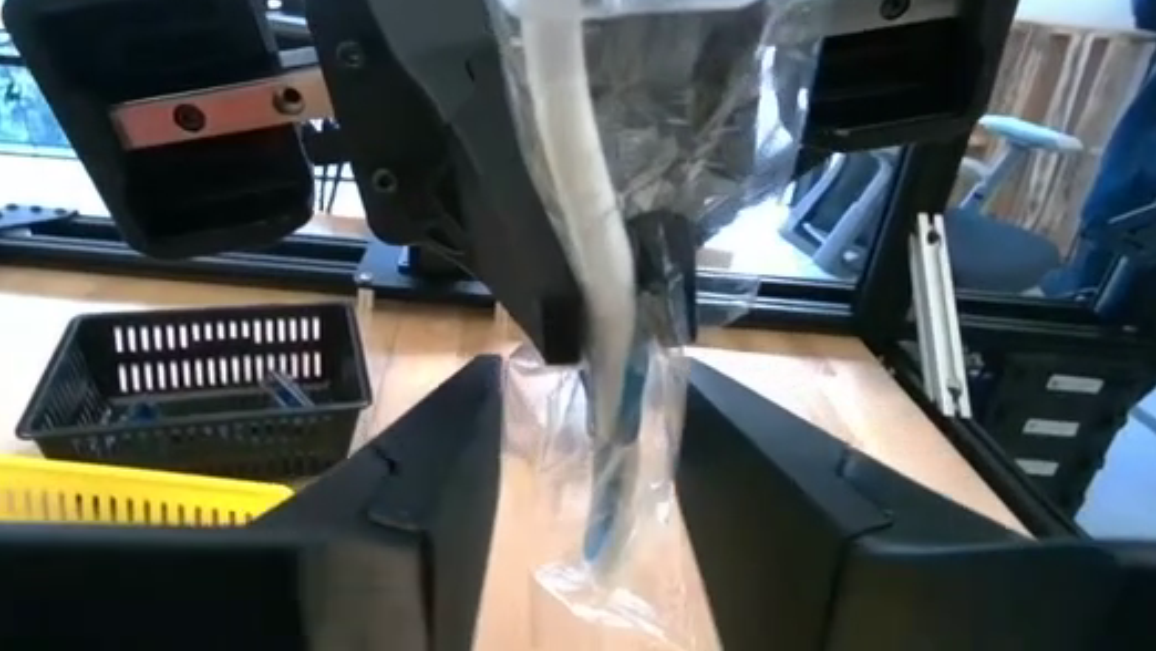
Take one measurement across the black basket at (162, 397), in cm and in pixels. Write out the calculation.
True size ~ 15.4 cm
Edge pixels: (31, 400), (369, 390)
Apparent size = sqrt((369 - 31)**2 + (400 - 390)**2) = 338 px
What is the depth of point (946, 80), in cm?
15.5
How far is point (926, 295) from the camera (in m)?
0.529
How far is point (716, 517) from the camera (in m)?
0.084
